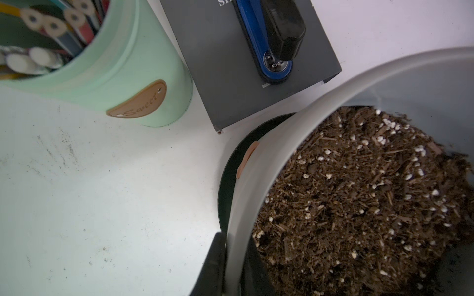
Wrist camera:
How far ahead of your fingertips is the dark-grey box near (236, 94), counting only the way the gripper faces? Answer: 14 cm forward.
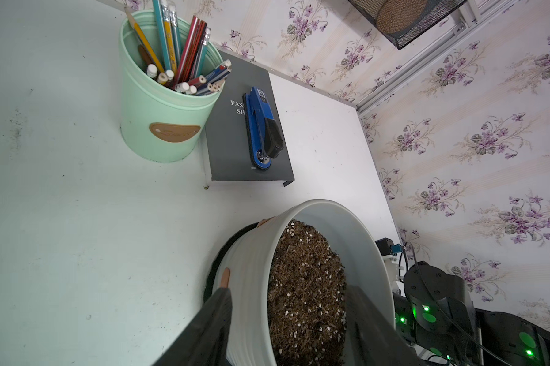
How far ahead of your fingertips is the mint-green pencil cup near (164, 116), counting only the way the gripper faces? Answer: 18 cm forward.
